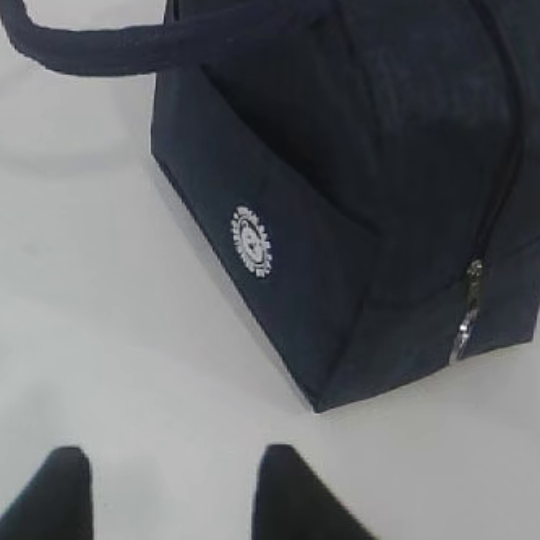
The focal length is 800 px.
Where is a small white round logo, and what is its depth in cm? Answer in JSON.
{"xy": [248, 240], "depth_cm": 38.6}
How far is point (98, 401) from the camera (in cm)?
40.3
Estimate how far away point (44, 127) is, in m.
0.531
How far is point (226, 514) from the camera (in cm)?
36.4
